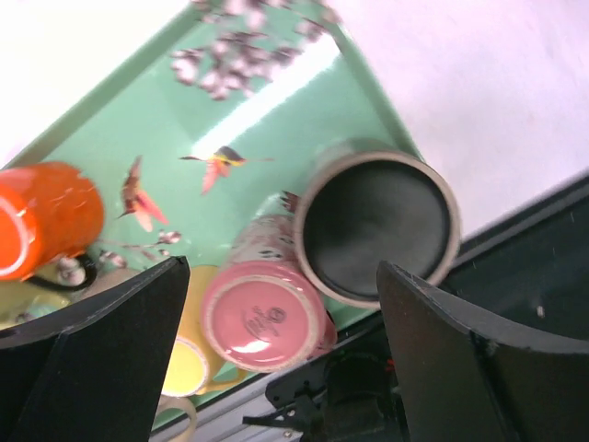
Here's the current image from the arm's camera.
If I poke the cream handle at 182,404 on its right side, will it slide toward the centre of the photo?
a: no b: yes
a: no
Suppose the picture is rotated 180 degrees. Which side of the gripper would the cream handle at 182,404 then be on, right or left?
a: left b: right
b: right
